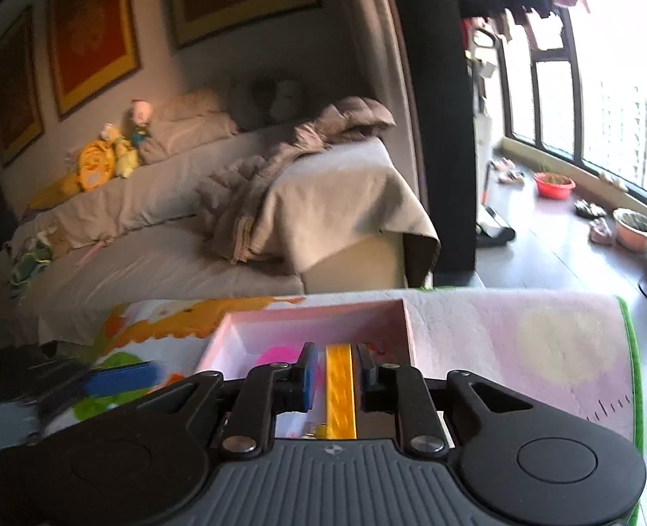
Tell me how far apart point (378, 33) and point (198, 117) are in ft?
2.730

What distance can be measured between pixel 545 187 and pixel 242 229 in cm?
219.2

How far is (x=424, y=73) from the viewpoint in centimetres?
80.3

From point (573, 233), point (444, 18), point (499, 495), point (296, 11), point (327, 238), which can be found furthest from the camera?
point (573, 233)

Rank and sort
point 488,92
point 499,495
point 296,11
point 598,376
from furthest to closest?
point 488,92, point 296,11, point 598,376, point 499,495

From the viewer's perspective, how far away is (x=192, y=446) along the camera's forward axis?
52 mm

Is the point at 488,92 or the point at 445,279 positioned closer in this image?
the point at 445,279

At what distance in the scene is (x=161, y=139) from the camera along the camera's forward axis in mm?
1163

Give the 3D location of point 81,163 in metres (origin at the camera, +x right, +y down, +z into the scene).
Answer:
(-1.313, -0.555, 1.296)

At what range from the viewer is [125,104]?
1246 mm

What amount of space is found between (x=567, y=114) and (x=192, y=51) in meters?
2.777

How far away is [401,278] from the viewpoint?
683 mm

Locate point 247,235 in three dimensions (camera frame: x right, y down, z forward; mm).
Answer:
(-161, -58, 660)

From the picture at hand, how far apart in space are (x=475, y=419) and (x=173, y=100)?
156.9 centimetres

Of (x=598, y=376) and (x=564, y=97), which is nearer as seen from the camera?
(x=598, y=376)

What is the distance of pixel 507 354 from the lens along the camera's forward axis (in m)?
0.282

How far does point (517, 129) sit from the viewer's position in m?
2.827

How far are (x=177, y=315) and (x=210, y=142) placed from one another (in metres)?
0.913

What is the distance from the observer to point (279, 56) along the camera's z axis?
1135 mm

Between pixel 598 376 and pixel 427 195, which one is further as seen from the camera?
pixel 427 195

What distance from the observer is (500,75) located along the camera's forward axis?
2792 mm

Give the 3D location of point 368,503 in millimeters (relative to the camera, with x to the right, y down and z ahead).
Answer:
(7, 38, 40)

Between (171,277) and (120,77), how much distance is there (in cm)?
125.3
